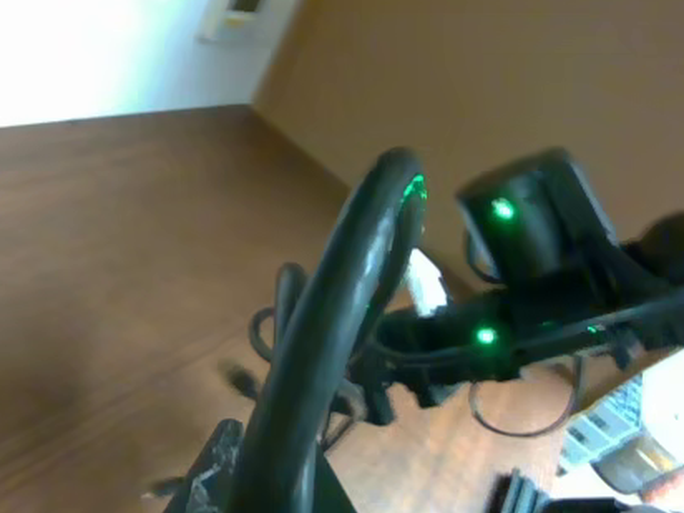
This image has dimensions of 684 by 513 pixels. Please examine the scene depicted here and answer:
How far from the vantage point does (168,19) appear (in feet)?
2.51

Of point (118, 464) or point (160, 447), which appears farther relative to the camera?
point (160, 447)

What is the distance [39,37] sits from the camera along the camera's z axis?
0.61m

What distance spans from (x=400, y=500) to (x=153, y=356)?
0.29 meters

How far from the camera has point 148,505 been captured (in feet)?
1.34

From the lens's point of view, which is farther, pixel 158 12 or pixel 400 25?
pixel 400 25

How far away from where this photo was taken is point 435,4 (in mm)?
921

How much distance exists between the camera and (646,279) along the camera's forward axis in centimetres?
31.5

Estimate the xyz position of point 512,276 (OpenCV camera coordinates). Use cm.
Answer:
(10.3, 1.2, 34.7)

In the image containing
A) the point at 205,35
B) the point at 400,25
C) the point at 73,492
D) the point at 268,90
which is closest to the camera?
the point at 73,492

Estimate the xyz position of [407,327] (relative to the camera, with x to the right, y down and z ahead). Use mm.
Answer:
(42, 47, 365)

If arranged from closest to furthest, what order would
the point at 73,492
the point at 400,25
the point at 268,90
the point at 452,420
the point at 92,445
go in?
the point at 73,492 → the point at 92,445 → the point at 452,420 → the point at 400,25 → the point at 268,90

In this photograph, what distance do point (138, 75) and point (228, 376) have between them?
0.50 m

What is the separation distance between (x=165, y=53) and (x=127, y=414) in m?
0.58

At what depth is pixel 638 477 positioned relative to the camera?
2.33 m

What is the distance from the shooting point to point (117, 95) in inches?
30.75

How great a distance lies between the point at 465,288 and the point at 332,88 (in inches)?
17.53

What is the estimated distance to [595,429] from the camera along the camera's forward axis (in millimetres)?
2202

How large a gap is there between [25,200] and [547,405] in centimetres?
77.0

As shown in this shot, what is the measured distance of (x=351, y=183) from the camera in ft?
3.49

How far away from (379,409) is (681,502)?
8.450 ft

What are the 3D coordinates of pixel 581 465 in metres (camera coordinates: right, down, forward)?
(0.955, 0.844, 2.298)

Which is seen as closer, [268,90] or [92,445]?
[92,445]
